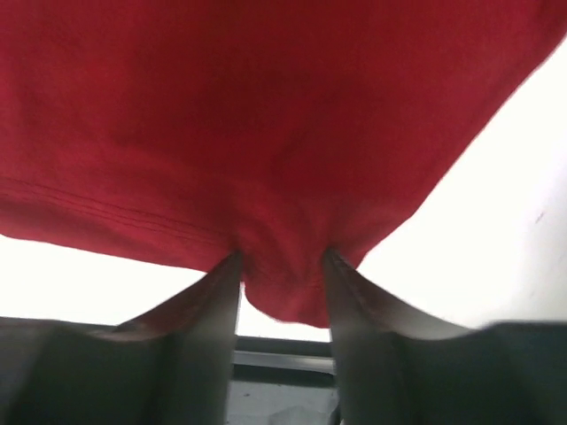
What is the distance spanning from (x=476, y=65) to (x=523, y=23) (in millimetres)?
15

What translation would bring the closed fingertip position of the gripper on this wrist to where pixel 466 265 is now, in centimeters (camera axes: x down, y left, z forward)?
(0.4, -8.1, 0.2)

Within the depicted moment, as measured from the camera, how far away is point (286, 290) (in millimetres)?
155

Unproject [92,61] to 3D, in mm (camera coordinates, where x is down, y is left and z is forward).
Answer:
(-47, 58, 104)

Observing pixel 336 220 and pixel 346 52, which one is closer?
pixel 346 52

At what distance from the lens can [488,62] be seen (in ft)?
0.343

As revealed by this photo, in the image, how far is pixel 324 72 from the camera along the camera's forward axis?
0.108 meters

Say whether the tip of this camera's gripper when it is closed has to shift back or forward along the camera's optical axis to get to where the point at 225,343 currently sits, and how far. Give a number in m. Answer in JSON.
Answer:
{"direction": "back", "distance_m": 0.048}

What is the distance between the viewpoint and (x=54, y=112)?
0.369ft

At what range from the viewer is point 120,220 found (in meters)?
0.137

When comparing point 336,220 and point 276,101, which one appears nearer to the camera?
point 276,101

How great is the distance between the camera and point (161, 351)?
0.167ft

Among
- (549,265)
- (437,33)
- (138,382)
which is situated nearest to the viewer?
(138,382)

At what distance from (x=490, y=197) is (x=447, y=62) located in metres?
0.057

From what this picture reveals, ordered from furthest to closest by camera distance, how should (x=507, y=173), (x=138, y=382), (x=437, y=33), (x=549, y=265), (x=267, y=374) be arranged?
(x=267, y=374), (x=549, y=265), (x=507, y=173), (x=437, y=33), (x=138, y=382)

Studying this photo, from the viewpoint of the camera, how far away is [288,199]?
13.3cm

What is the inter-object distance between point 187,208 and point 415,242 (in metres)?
0.094

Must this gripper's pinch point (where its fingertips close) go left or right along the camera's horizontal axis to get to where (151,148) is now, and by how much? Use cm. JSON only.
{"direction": "left", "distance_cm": 4.5}

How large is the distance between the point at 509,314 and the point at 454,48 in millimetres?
133

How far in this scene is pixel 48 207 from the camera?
0.431 feet

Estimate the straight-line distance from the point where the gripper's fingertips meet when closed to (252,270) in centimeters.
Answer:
1.4

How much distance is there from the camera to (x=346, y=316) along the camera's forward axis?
8.6 cm

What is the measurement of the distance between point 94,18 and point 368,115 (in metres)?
0.087

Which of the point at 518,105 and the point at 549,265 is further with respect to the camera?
the point at 549,265

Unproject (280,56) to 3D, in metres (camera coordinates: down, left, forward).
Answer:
(-0.049, 0.001, 0.105)

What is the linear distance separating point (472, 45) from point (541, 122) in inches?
1.55

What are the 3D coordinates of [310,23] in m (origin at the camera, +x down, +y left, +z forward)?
(-0.057, -0.008, 0.100)
